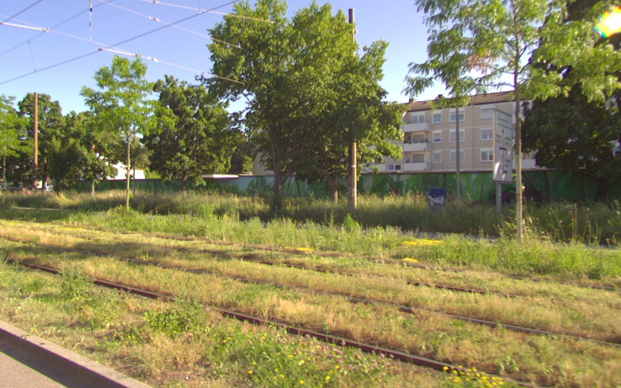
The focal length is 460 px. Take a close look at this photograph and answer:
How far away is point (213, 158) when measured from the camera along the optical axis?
3791 cm

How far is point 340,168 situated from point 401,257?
63.5ft

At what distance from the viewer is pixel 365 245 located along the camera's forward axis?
34.6ft

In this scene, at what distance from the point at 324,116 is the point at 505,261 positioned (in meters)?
13.1

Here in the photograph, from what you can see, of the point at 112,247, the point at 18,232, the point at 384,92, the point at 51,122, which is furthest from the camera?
the point at 51,122

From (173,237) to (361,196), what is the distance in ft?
67.2

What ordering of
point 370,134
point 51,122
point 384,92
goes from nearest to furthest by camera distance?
point 384,92, point 370,134, point 51,122

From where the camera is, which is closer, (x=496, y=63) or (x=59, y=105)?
(x=496, y=63)

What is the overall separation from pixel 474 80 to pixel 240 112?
581 inches

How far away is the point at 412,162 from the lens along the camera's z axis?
233 feet

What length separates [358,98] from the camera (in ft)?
66.6

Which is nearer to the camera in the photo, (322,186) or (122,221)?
(122,221)

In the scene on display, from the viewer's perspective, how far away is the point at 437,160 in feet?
227

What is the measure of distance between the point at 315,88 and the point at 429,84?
8.37 metres

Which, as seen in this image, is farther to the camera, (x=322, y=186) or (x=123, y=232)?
(x=322, y=186)

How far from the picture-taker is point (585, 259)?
824 cm

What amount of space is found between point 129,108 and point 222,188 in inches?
909

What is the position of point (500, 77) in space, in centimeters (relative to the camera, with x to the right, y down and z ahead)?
(400, -241, 1030)

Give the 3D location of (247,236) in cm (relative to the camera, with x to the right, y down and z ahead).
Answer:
(-166, 109, 1205)

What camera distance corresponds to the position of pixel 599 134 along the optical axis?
20.0m

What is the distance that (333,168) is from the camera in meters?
29.7

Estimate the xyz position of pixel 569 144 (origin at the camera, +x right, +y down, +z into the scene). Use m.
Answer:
(12.57, -2.39, 24.30)

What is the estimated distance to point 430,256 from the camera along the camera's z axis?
31.2 ft
